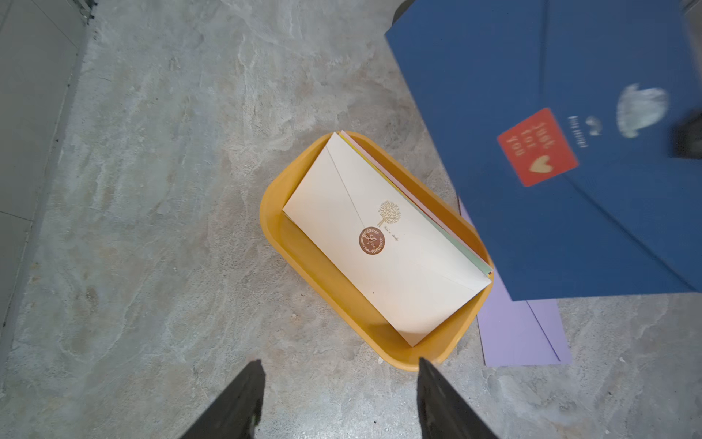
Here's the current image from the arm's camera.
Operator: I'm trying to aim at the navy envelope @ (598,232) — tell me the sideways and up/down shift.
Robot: Roughly 156 millimeters right and 19 millimeters up.
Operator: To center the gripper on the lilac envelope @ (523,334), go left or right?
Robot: That's right.
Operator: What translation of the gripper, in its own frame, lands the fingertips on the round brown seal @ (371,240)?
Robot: It's 34 millimeters right, 51 millimeters down and 185 millimeters forward.
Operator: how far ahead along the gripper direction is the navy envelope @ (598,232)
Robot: Around 69 millimeters to go.
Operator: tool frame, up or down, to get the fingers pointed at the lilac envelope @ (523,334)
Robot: In gripper coordinates, pointing straight at the lilac envelope @ (523,334) requires the gripper to move down.
